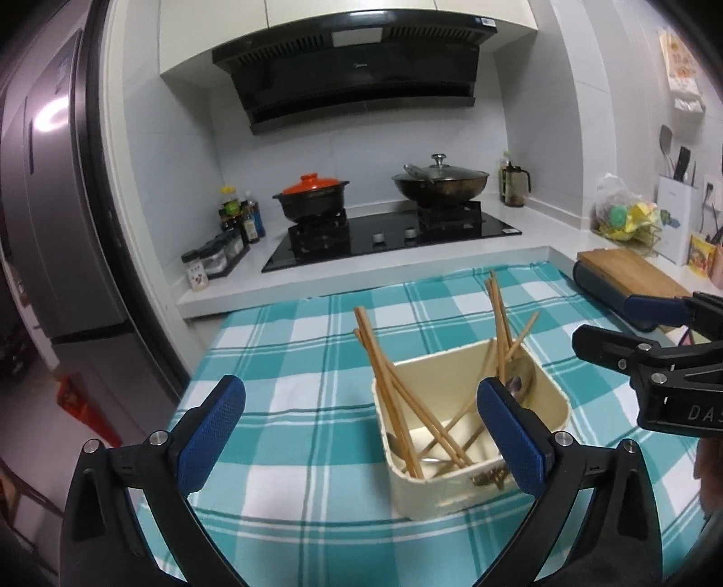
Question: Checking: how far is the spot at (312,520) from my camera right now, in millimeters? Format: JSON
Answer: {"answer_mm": 230}

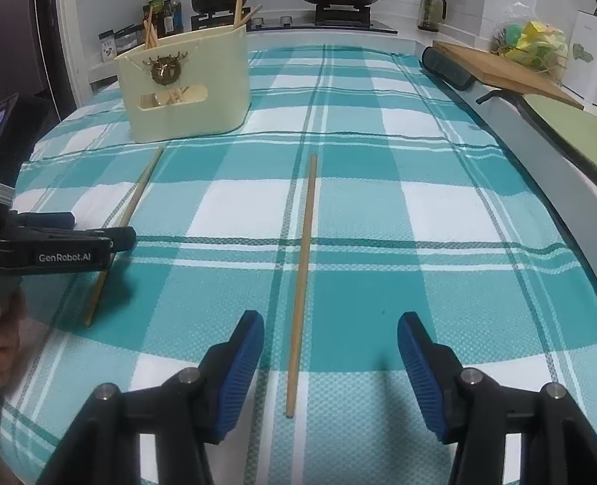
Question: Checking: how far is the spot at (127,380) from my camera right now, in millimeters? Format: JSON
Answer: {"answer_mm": 145}

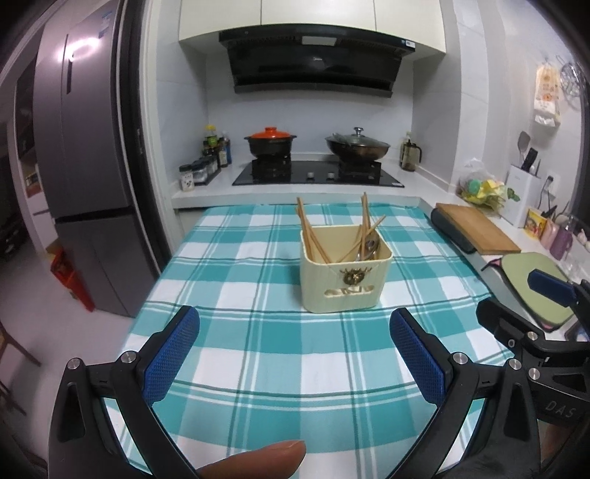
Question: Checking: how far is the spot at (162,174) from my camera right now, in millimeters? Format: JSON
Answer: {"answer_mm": 746}

